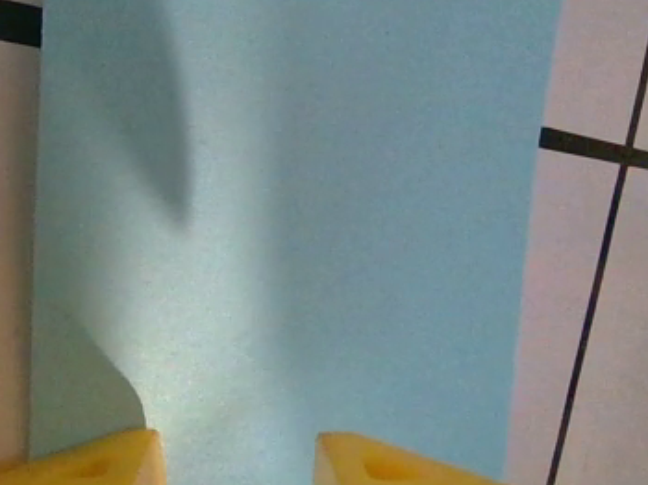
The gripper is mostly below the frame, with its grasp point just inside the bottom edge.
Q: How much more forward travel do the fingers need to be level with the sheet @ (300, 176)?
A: About 22 mm.
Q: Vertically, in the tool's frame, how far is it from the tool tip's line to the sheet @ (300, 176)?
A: About 31 mm up.
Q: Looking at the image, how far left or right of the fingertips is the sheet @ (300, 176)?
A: It comes to 9 mm right.
